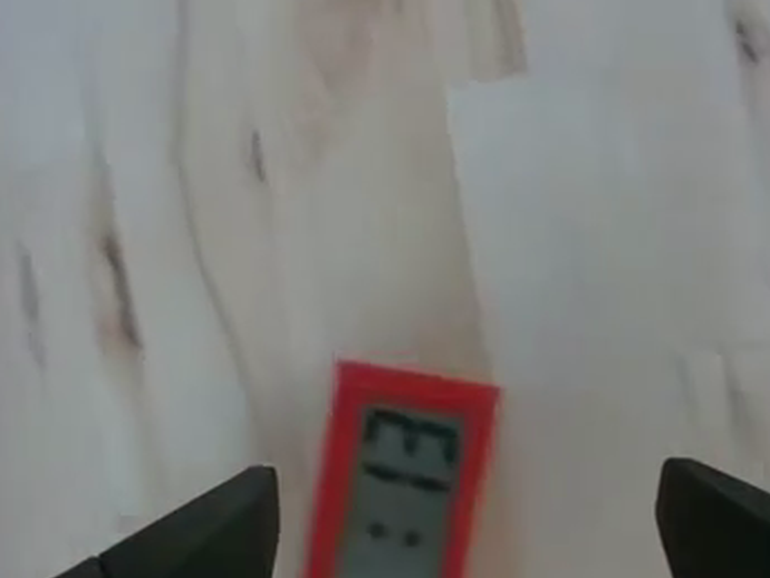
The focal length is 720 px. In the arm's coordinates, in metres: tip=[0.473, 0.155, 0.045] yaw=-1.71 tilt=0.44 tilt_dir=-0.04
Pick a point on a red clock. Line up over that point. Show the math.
Red clock: pixel (414, 420)
Spot straight below the gripper: (470, 480)
Error right in the image ≈ -0.012 m
Error up in the image ≈ 0.013 m
Image right, in the arm's axes = (cos(yaw), sin(yaw)) = (cos(-1.71), sin(-1.71)) = (-0.139, -0.990)
Image up, in the arm's axes = (-sin(yaw), cos(yaw)) = (0.990, -0.139)
Move = error right · image right + error up · image up = -0.012 · (-0.139, -0.990) + 0.013 · (0.990, -0.139) = (0.015, 0.010) m
Goal = tip + move = (0.473, 0.155) + (0.015, 0.010) = (0.488, 0.165) m
Length of the move = √(0.015² + 0.010²) = 0.018 m
Lined up to begin with (within 0.02 m)? 0.018 < 0.02, so yes
